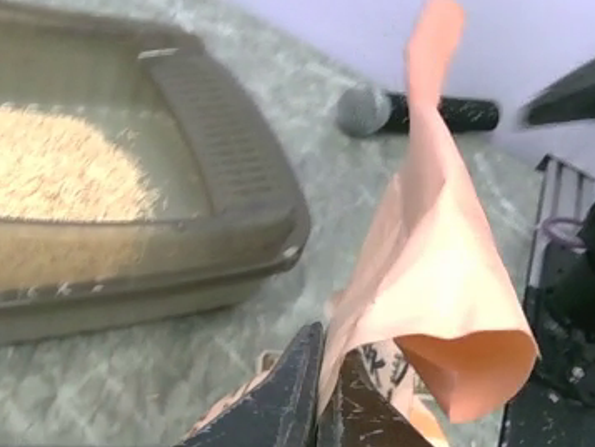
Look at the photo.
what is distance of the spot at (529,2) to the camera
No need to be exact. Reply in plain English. From the viewpoint of this photo, the spot at (529,2) is 72 cm away.
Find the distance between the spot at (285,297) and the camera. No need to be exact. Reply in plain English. From the viewpoint of this photo, the spot at (285,297) is 48 cm away.
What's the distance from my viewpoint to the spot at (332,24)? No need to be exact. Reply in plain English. The photo places the spot at (332,24) at a depth of 81 cm.
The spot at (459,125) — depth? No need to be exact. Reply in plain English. The estimated depth of the spot at (459,125) from the camera is 75 cm.
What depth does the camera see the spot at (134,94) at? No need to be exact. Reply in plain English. From where the picture was taken, the spot at (134,94) is about 56 cm away.
